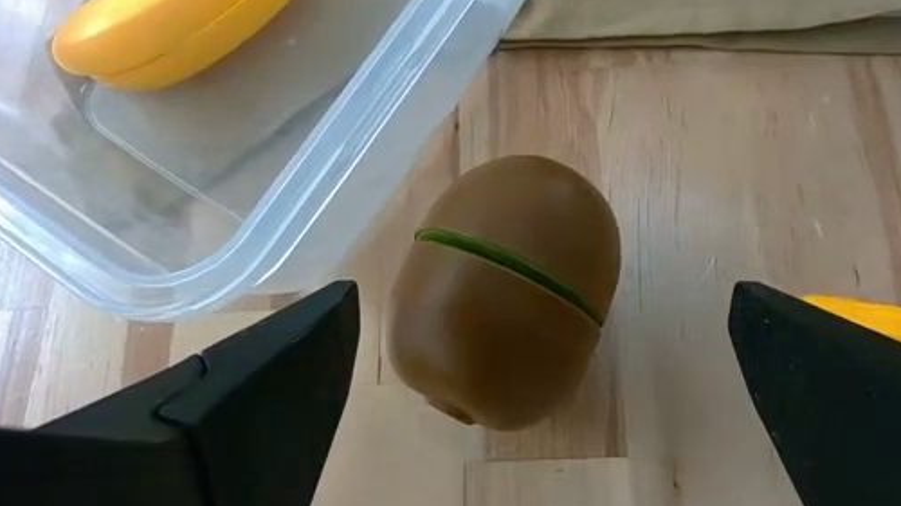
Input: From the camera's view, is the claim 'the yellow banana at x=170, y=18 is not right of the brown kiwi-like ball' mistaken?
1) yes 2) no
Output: 2)
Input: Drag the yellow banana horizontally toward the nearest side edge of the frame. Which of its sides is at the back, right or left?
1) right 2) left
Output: 1)
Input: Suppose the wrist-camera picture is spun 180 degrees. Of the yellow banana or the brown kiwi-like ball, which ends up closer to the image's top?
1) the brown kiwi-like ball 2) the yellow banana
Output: 1)
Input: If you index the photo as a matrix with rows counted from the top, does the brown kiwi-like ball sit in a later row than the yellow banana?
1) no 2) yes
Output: 2)
